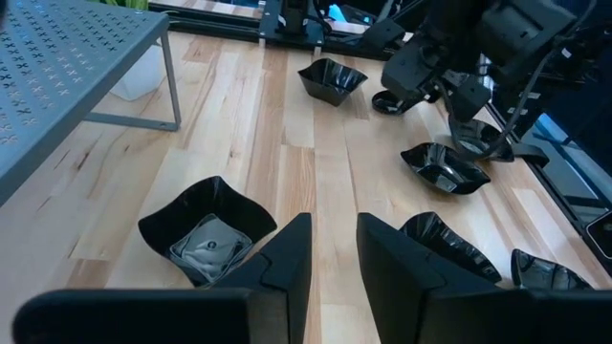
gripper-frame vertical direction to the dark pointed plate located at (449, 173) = down
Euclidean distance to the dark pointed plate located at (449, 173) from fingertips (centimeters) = 30.8
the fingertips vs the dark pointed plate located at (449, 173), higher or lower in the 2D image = lower
